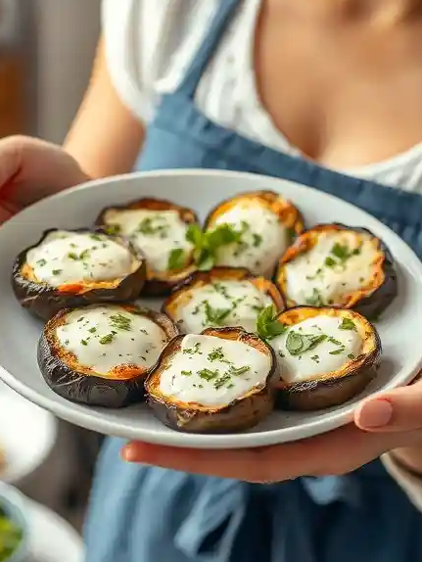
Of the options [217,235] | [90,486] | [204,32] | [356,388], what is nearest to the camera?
[356,388]

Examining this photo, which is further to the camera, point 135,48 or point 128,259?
point 135,48

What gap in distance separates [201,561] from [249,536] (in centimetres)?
7

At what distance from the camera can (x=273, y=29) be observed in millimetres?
1032

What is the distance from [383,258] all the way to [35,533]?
78 centimetres

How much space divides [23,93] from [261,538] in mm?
1119

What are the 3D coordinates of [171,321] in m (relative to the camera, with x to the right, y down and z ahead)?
(-0.03, 0.03, 0.78)

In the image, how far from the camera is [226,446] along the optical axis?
0.63 meters

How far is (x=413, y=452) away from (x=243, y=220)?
266 millimetres

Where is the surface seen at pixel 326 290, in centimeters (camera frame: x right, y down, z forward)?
(10, 1, 81)

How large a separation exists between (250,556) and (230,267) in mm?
337

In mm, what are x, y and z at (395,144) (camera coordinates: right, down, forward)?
(186, -138, 937)

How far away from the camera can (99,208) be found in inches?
34.7

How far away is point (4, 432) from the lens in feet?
4.79

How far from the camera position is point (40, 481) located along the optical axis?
156 cm

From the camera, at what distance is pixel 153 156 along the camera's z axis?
100cm

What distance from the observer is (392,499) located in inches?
37.3

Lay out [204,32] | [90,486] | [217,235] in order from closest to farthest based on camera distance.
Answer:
[217,235]
[204,32]
[90,486]

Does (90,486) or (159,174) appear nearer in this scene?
(159,174)

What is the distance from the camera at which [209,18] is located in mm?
1025

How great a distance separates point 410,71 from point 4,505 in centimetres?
79

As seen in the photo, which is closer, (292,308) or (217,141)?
(292,308)

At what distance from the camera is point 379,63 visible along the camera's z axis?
3.28 ft
